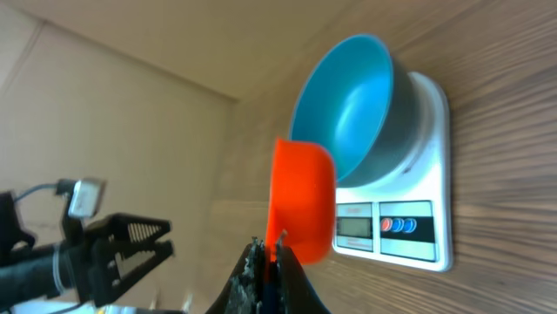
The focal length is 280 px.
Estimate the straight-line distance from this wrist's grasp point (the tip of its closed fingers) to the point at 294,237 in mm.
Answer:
21

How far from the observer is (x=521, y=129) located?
23.2 cm

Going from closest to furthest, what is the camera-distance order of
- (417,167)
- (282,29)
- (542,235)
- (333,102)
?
(542,235) < (417,167) < (333,102) < (282,29)

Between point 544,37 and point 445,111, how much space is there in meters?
0.091

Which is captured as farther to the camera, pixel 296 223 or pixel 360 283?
pixel 360 283

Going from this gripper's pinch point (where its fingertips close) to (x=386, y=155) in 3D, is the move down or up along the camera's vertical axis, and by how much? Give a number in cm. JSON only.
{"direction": "up", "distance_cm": 3.4}

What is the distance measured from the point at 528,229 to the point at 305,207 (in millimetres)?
205

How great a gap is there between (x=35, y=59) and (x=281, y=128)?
0.758 metres

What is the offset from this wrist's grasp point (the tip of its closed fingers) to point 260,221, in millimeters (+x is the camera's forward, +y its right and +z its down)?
(526, -34, 111)

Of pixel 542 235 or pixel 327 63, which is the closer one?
pixel 542 235

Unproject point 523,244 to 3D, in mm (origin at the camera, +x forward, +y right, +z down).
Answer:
(212, 187, 68)

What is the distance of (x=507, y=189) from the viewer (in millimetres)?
230

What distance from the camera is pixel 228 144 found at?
1.033 meters

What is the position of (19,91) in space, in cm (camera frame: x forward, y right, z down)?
(78.8, -72.2, -18.0)

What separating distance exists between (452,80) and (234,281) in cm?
32.7

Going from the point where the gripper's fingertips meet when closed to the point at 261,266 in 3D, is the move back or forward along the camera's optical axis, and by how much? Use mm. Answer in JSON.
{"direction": "back", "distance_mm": 19}

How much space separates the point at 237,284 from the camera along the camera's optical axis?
0.065 m

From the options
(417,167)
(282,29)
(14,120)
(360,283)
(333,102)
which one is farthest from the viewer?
(14,120)

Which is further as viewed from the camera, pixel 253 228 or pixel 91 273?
pixel 253 228

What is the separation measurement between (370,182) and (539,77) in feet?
0.538

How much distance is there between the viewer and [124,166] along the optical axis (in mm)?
891

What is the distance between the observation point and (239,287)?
0.064m

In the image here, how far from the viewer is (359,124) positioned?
1.179ft

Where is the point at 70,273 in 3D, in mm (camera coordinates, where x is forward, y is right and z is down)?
(304, -223, 128)

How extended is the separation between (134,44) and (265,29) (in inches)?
16.19

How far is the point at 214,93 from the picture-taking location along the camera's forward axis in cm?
106.3

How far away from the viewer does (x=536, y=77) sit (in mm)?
234
